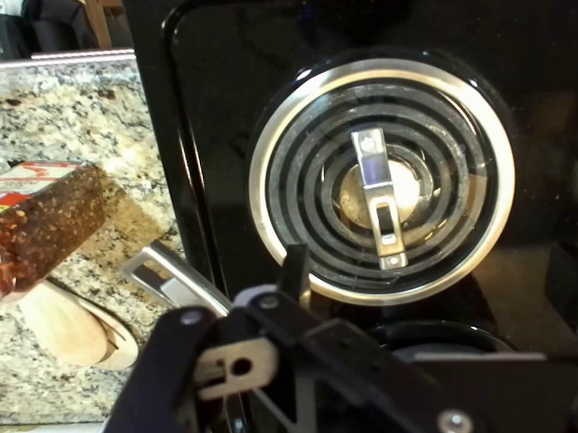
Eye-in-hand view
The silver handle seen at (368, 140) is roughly 1.7 cm across.
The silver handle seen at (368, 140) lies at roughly 26.9 cm from the camera.
